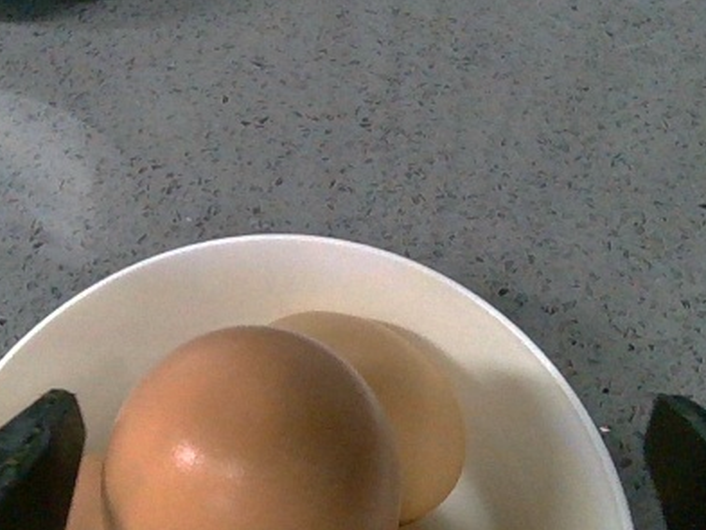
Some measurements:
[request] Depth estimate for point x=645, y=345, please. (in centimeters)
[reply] 19.4 cm
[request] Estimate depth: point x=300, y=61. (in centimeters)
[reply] 26.6 cm
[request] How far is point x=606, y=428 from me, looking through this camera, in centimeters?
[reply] 17.9 cm
